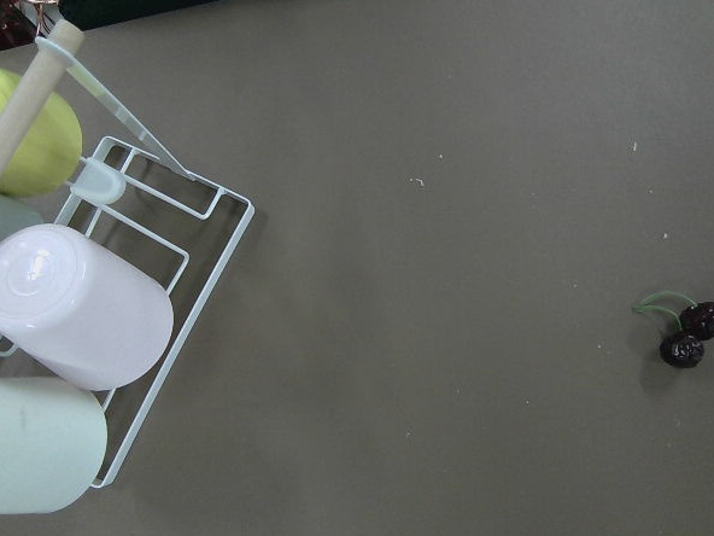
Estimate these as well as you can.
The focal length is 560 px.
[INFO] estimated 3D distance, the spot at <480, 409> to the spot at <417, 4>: 324 mm.
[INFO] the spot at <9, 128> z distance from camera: 264 mm.
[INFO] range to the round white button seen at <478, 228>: Can't see any round white button.
